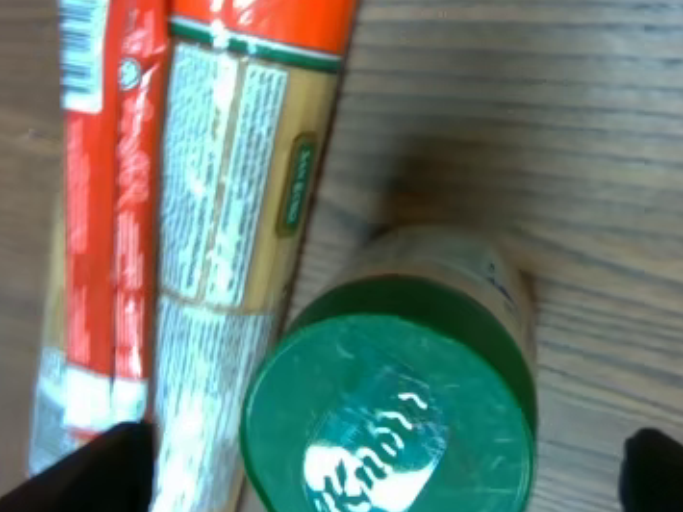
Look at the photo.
Q1. whats closer to the camera the spot at pixel (249, 181) or the spot at pixel (518, 374)
A1. the spot at pixel (518, 374)

Q2. Find the depth of the spot at pixel (147, 154). Give it in millimetres.
A2. 180 millimetres from the camera.

Q3. Okay, the spot at pixel (185, 424) versus the spot at pixel (460, 24): which one's closer to the camera?
A3. The spot at pixel (460, 24) is in front.

Q4. What's the distance from my viewpoint to the spot at pixel (428, 347)? Give it in millimetres.
A4. Around 126 millimetres.

